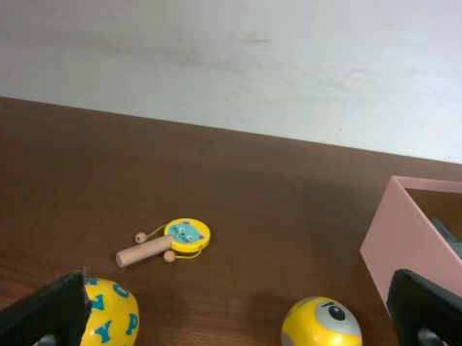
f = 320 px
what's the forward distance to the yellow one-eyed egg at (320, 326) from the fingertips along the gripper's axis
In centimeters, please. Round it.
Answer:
About 8 centimeters.
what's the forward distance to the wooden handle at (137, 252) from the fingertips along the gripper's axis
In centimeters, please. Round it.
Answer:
About 17 centimeters.
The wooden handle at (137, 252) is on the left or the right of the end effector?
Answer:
Left.
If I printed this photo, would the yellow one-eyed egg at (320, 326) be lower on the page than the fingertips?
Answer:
Yes.
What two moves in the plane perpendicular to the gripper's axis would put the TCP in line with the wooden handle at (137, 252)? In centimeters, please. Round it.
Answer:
Left 10 centimeters / down 13 centimeters.
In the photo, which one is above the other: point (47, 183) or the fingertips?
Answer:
Point (47, 183).
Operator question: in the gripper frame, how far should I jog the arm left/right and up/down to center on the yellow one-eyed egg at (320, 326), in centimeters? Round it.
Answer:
Right 5 centimeters / down 12 centimeters.
